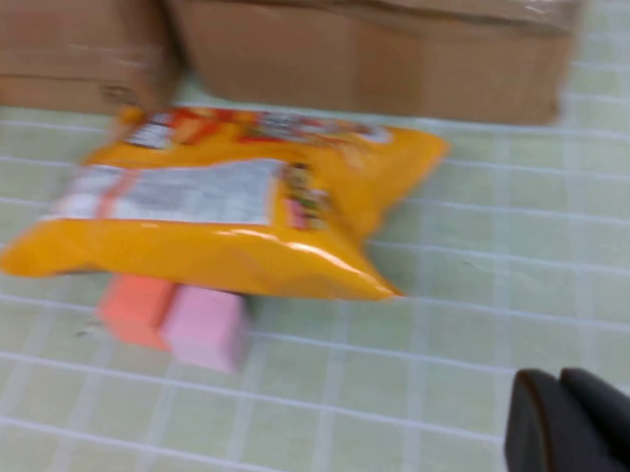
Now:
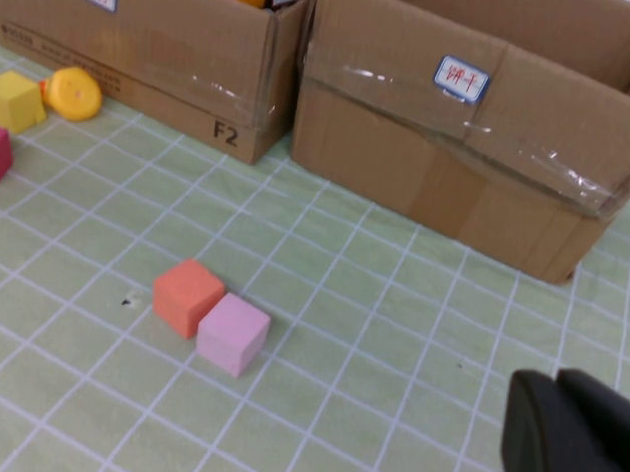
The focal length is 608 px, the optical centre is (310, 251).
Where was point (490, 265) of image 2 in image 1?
[466, 131]
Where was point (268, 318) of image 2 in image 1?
[236, 298]
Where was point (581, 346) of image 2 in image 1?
[592, 186]
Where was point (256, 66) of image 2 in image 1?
[114, 9]
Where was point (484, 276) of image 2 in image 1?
[463, 147]
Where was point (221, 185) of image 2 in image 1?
hidden
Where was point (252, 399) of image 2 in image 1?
[254, 390]
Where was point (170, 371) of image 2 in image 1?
[157, 395]
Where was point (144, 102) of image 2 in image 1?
[21, 94]
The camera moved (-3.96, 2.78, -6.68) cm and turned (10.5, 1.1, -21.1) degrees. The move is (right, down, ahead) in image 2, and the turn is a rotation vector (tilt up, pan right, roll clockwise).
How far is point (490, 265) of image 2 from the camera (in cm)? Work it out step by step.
Same point in image 1: (466, 131)
Lens distortion: small
Without the rotation = (466, 131) rotated by (-10.5, -1.1, 21.1) degrees = (464, 303)
Shift in y = 303 - 265 = 38 px
Pixels from centre = 303 - 251 = 52 px
Depth = (focal length × move down - pixels from centre × move ahead) / shift = (608 × 2.78 - 52 × (-6.68)) / 38 = (1690.24 - (-347.36)) / 38 = 2037.6 / 38 = 53.6 cm
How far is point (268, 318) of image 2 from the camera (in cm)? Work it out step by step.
Same point in image 1: (236, 298)
Lens distortion: small
Without the rotation = (236, 298) rotated by (-10.5, -1.1, 21.1) degrees = (189, 377)
Shift in x = 189 - 268 = -79 px
Pixels from centre = 189 - 310 = -121 px
Depth = (focal length × move right - pixels from centre × move ahead) / shift = (608 × (-3.96) - (-121) × (-6.68)) / (-79) = (-2407.68 - 808.28) / (-79) = -3215.96 / (-79) = 40.7 cm
